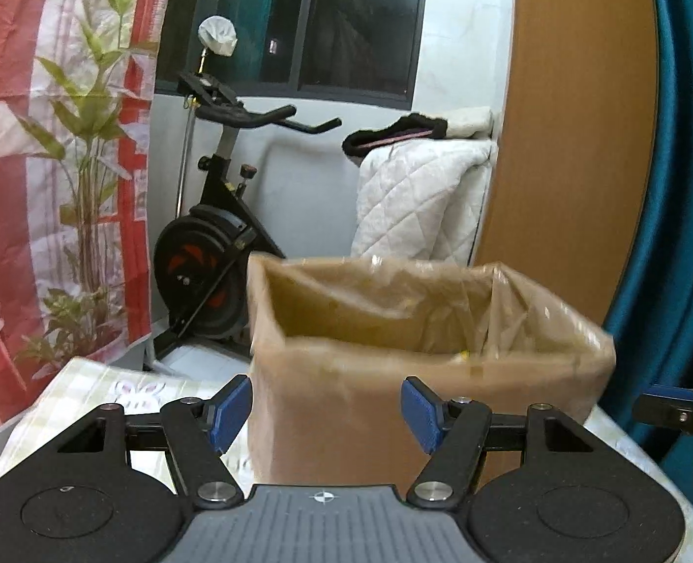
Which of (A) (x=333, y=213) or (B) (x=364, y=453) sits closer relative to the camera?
(B) (x=364, y=453)

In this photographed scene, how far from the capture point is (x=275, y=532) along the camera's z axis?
4.8cm

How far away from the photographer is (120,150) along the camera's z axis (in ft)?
2.713

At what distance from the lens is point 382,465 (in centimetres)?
21.4

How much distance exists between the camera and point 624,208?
0.572 m

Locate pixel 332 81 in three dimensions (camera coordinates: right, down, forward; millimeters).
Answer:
(-52, -859, 1429)

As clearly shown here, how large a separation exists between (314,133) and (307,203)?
0.291 m

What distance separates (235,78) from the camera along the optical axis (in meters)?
1.542

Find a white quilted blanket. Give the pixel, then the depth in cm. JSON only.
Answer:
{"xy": [421, 194], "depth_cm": 81.5}

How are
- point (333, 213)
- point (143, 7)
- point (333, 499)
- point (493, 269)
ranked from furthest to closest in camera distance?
1. point (333, 213)
2. point (143, 7)
3. point (493, 269)
4. point (333, 499)

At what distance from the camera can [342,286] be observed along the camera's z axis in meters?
0.386

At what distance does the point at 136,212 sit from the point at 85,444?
3.491 ft

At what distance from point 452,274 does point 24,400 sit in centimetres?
101.8

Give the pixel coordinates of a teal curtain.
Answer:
(677, 160)

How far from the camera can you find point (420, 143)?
88.0 cm

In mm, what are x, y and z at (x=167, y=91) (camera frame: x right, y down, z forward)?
(-769, -846, 1338)

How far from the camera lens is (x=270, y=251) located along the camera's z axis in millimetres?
1222

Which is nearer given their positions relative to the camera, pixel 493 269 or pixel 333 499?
pixel 333 499

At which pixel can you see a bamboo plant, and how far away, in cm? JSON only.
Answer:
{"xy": [92, 114], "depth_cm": 69.7}

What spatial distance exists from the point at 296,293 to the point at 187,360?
3.909 feet

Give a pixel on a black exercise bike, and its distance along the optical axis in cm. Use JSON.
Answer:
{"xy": [219, 258], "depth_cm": 124.5}
